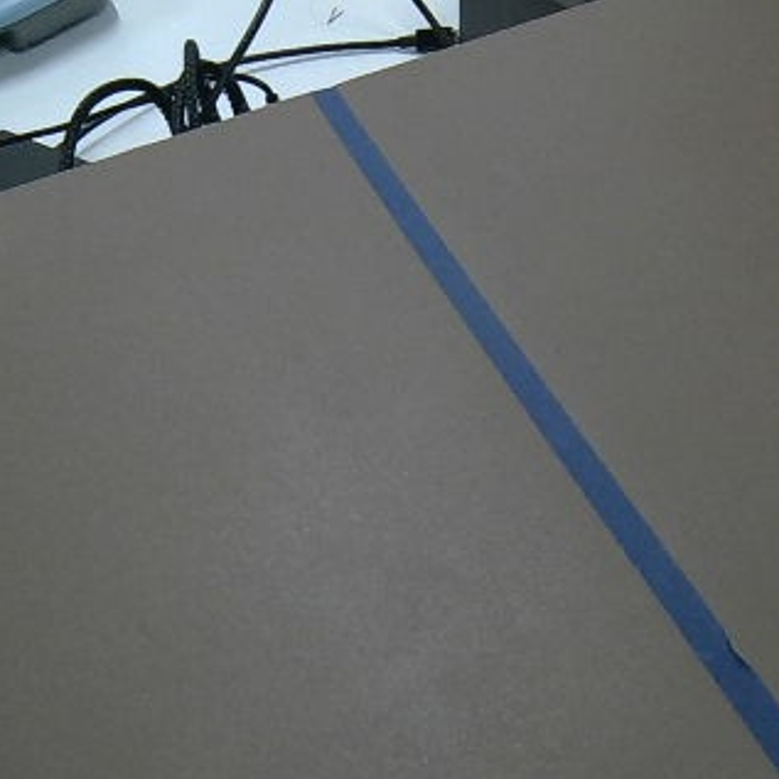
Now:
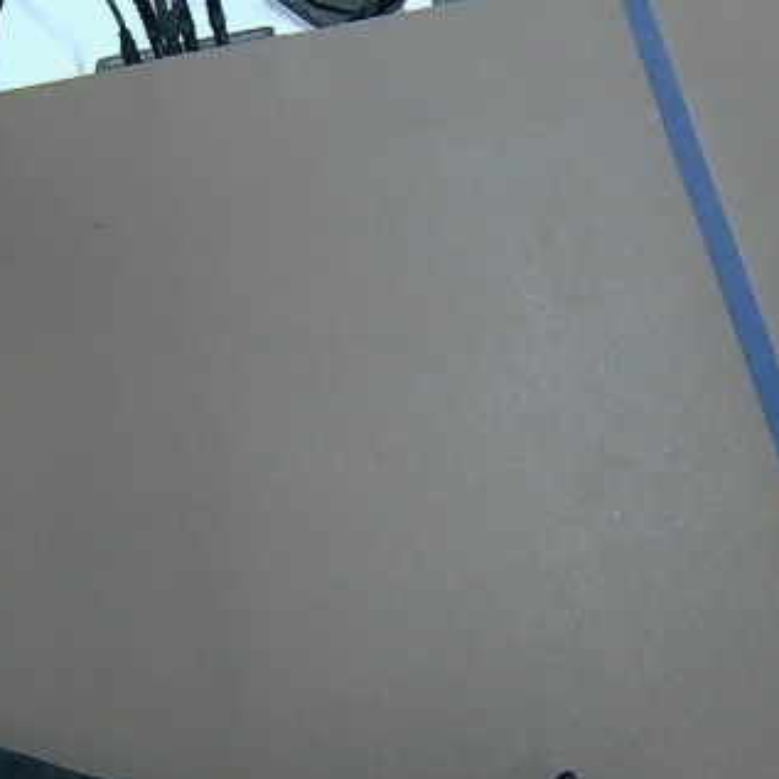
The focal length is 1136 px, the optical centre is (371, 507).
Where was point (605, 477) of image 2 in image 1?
[421, 594]
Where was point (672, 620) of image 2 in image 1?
[539, 742]
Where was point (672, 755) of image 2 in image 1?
out of view
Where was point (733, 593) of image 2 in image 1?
[601, 693]
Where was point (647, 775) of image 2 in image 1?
out of view
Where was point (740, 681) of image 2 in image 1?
out of view
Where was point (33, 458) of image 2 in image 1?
out of view
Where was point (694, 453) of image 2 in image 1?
[514, 545]
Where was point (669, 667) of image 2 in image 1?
out of view
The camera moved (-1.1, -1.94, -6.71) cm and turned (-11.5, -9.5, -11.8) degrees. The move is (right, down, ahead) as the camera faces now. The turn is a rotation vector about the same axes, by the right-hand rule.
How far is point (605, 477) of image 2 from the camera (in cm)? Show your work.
Same point in image 1: (421, 594)
Lens distortion: small
With the camera's turn undone = (421, 594) rotated by (11.5, 9.5, 11.8) degrees = (617, 394)
Disparity in y = 394 - 477 = -83 px
Pixels from centre = 394 - 507 = -113 px
Depth = (focal length * move down - pixels from centre * move ahead) / disparity = (1136 * (-1.94) - (-113) * (-6.71)) / (-83) = (-2203.84 - 758.23) / (-83) = -2962.07 / (-83) = 35.7 cm
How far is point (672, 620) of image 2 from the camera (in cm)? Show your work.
Same point in image 1: (539, 742)
Lens distortion: small
With the camera's turn undone = (539, 742) rotated by (11.5, 9.5, 11.8) degrees = (701, 565)
Disparity in y = 565 - 620 = -55 px
Pixels from centre = 565 - 507 = 58 px
Depth = (focal length * move down - pixels from centre * move ahead) / disparity = (1136 * (-1.94) - 58 * (-6.71)) / (-55) = (-2203.84 - (-389.18)) / (-55) = -1814.66 / (-55) = 33.0 cm
